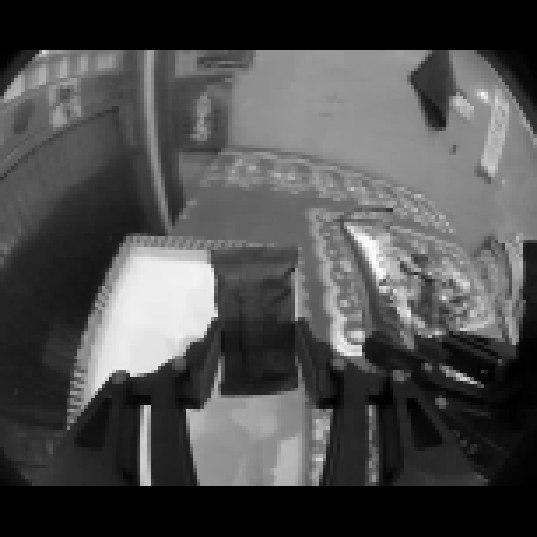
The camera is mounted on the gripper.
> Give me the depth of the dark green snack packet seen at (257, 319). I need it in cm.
The dark green snack packet seen at (257, 319) appears at a camera distance of 11.6 cm.
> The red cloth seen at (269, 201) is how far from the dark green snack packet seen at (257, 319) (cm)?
A string stretched from the dark green snack packet seen at (257, 319) to the red cloth seen at (269, 201) would measure 30.9 cm.
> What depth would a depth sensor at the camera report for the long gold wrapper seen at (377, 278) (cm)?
The camera is separated from the long gold wrapper seen at (377, 278) by 12.0 cm.
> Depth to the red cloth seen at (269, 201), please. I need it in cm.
Along the camera's viewing axis, the red cloth seen at (269, 201) is 38.0 cm out.
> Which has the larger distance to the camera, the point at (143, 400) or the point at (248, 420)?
Given the point at (143, 400) and the point at (248, 420), the farther one from the lens is the point at (248, 420).
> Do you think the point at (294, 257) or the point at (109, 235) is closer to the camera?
Of the point at (294, 257) and the point at (109, 235), nearest the camera position is the point at (294, 257).
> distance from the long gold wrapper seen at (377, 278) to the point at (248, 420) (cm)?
The distance from the long gold wrapper seen at (377, 278) to the point at (248, 420) is 16.6 cm.
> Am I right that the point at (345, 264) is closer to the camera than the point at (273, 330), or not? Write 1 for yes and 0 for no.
0
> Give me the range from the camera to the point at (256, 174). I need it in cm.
From the lens, the point at (256, 174) is about 44.9 cm away.
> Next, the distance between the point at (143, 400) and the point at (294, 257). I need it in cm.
The segment joining the point at (143, 400) and the point at (294, 257) has a length of 10.9 cm.
